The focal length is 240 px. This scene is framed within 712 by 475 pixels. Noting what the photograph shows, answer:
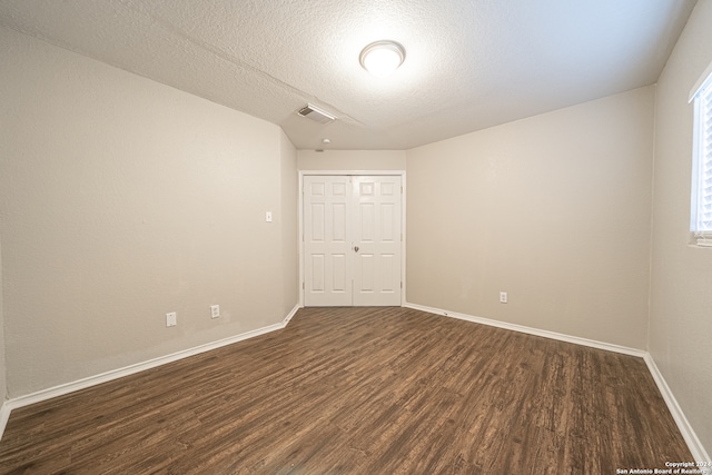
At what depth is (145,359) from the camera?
2080mm

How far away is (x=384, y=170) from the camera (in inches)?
153

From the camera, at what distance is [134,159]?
79.6 inches

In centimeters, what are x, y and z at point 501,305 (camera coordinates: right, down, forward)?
(183, 86, 302)

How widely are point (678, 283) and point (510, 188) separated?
1635mm

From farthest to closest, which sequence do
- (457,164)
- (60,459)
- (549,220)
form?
(457,164), (549,220), (60,459)

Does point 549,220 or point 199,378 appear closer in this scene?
point 199,378

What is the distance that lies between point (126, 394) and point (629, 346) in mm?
4303

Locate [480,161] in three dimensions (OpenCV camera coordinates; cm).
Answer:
(164, -100, 316)

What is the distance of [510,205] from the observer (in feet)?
9.64

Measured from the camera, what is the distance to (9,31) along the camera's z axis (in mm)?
1549

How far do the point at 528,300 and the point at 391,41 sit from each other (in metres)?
2.99

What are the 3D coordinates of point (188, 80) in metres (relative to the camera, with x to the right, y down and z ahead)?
(-1.47, -1.37, 2.10)

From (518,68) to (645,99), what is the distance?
1356 millimetres

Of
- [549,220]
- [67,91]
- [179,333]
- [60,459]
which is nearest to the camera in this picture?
[60,459]

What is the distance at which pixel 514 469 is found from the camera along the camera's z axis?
3.85 ft

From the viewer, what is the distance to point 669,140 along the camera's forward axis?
182cm

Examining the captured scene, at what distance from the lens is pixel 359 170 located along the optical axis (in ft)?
12.6

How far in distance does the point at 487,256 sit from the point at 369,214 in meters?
1.80

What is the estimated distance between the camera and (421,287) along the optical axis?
3744 millimetres

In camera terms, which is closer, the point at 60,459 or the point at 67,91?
the point at 60,459

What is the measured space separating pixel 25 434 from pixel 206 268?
1398 mm

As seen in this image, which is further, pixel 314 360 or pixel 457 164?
pixel 457 164
